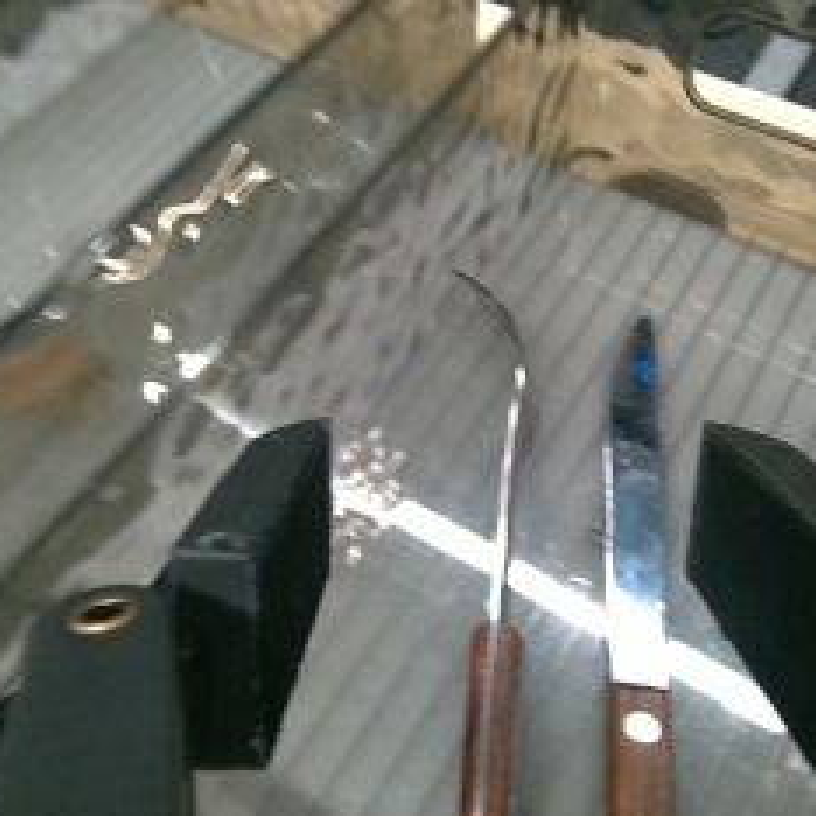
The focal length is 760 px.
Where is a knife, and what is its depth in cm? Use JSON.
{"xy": [642, 751], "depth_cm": 16.7}
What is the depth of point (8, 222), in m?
0.263
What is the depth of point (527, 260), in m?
0.243
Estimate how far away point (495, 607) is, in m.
0.190
